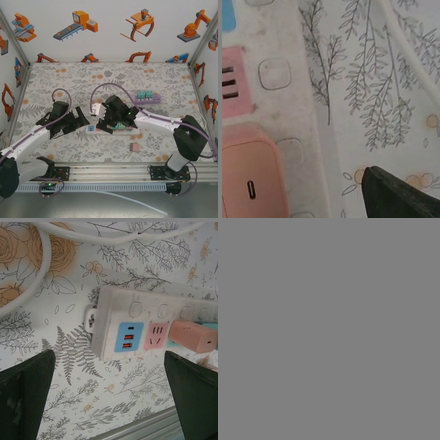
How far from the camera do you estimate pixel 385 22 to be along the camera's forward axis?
0.743 ft

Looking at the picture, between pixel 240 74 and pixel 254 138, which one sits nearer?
pixel 254 138

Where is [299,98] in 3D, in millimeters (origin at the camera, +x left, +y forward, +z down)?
(17, 185, -5)

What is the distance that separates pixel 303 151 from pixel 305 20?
3.08 inches

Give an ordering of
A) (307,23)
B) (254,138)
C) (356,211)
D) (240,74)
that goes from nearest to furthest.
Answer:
(254,138) → (240,74) → (307,23) → (356,211)

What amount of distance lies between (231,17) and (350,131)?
4.01 inches

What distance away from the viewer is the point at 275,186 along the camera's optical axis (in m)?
0.14

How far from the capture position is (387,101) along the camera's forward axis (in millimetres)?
234

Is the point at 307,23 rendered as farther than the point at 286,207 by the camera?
Yes

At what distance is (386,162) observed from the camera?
23.8 centimetres

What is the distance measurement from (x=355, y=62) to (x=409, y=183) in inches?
3.43

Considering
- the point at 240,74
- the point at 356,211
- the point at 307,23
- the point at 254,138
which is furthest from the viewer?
the point at 356,211

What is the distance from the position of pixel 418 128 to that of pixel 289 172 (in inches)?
3.80

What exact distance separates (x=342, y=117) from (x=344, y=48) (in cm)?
4.1

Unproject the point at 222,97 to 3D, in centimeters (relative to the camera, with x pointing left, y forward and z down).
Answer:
(5.4, 17.3, -0.6)

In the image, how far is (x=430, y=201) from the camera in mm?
107

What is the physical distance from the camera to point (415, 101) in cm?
24.0

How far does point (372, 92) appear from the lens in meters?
0.23

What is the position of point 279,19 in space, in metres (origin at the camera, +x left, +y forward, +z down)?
(0.026, 0.178, -0.044)

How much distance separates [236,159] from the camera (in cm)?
13.7

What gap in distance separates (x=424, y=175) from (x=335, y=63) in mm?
96

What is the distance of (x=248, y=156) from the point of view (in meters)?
0.14
